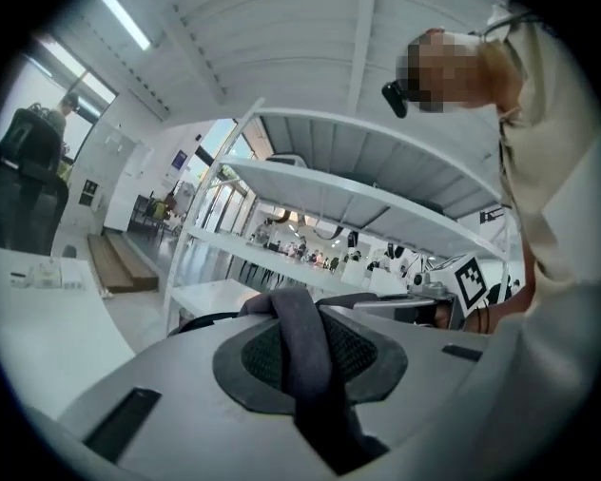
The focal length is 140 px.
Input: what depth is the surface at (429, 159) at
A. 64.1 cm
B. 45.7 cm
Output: A
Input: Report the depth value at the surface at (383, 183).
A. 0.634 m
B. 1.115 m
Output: B
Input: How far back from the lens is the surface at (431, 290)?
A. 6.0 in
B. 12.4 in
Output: A
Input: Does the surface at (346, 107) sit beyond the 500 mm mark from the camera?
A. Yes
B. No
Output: A
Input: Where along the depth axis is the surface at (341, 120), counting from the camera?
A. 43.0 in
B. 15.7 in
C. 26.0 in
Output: C
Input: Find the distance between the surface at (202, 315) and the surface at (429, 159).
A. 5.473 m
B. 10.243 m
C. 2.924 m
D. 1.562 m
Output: D
